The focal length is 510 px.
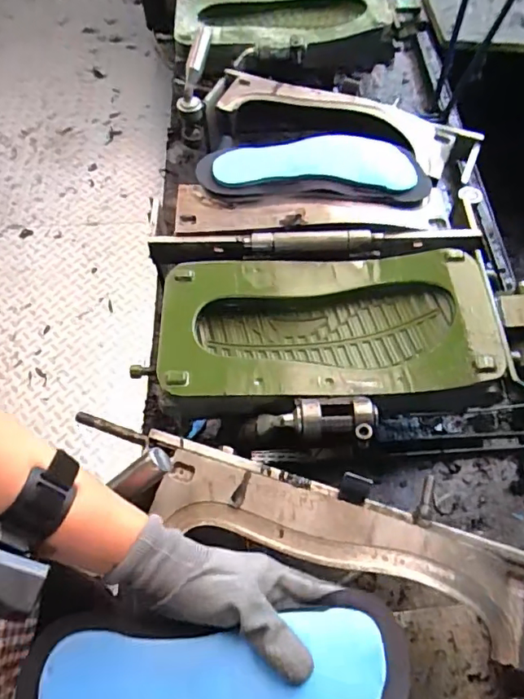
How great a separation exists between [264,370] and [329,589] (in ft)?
0.68

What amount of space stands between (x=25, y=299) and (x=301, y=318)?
4.154 ft

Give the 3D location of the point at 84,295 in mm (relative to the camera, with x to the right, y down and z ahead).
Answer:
(-548, -167, 1587)

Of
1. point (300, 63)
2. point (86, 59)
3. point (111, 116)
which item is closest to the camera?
point (300, 63)

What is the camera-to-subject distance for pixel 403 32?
82.3 cm

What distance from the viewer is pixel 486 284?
54.7 centimetres

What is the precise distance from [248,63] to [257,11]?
0.475ft

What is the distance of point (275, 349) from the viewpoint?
1.857 feet

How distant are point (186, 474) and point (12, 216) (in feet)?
5.30

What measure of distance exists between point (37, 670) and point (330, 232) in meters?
0.49

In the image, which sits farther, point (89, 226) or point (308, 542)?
point (89, 226)

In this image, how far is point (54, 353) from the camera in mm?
1494

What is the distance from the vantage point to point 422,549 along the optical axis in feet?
1.41

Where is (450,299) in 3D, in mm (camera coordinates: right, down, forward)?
(203, -54, 554)

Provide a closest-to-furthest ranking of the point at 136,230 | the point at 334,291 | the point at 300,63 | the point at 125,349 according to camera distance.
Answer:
the point at 334,291 → the point at 300,63 → the point at 125,349 → the point at 136,230

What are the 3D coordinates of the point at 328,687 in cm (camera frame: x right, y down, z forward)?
(4.7, 23.8, 36.3)

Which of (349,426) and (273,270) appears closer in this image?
(349,426)

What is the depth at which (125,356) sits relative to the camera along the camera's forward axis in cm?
149.7

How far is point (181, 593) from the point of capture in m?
0.38

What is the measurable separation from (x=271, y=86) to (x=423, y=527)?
2.035 feet

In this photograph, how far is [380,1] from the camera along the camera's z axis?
2.788 ft

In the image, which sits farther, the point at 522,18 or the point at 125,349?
the point at 125,349

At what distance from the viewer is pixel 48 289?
1.60m
